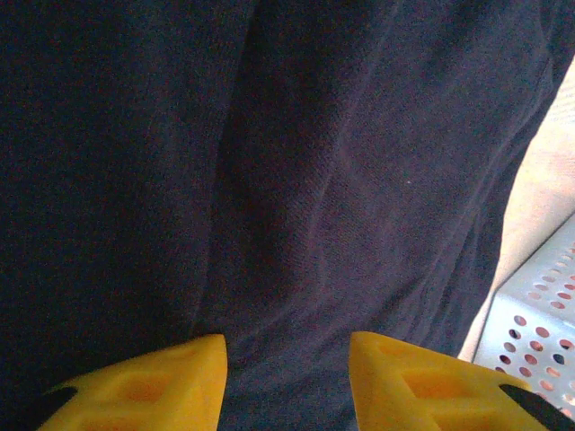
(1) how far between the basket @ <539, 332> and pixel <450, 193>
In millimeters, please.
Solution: Approx. 199 millimeters.
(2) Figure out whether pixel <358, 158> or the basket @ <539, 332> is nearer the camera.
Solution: Pixel <358, 158>.
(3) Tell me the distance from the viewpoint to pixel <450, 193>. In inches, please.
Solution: Approx. 5.4 inches.
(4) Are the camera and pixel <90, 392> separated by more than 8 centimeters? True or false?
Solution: False.
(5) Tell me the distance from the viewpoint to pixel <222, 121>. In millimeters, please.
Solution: Approx. 71 millimeters.
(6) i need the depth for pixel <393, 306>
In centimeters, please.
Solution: Approx. 14.5 centimeters.
